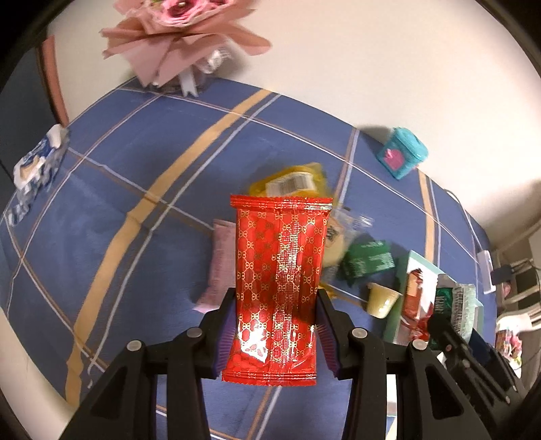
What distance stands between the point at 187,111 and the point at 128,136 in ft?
0.40

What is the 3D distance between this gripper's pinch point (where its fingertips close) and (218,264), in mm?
80

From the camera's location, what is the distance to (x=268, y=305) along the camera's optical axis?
0.11 metres

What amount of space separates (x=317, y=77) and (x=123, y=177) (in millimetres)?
426

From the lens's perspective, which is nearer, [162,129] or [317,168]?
[317,168]

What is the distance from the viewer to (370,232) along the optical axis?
285 mm

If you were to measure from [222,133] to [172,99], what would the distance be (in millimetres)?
177

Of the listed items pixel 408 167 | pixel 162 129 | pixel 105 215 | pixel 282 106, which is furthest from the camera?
pixel 282 106

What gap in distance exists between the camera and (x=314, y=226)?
0.11m

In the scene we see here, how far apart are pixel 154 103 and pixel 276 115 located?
265mm

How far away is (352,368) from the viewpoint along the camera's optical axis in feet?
0.20

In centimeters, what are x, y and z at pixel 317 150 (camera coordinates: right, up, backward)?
(7.6, 15.2, -33.4)

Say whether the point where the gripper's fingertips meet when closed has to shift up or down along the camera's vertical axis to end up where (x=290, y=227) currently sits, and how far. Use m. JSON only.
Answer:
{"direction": "up", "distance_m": 0.041}

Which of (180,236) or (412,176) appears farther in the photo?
(412,176)

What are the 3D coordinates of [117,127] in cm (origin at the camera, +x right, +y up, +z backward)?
(-30.1, 21.3, -27.2)

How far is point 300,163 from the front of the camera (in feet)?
1.02

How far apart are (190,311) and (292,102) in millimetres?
452

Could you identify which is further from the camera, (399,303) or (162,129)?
(162,129)

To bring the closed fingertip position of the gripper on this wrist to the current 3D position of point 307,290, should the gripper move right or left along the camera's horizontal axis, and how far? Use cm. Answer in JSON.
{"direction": "right", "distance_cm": 1.9}

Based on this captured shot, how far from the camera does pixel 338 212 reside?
221 millimetres

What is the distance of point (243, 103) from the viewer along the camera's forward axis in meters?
0.36

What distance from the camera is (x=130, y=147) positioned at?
260 mm

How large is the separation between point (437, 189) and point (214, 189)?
0.53 meters

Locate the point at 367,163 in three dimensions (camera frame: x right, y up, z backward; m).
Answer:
(0.183, 0.145, -0.357)

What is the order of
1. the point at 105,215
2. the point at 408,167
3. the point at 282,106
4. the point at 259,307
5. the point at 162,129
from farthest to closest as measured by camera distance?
the point at 282,106 > the point at 408,167 > the point at 162,129 > the point at 105,215 > the point at 259,307

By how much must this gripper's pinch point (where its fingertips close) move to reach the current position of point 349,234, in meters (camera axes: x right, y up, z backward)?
(0.085, 0.039, -0.091)

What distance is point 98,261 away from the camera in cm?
18.5
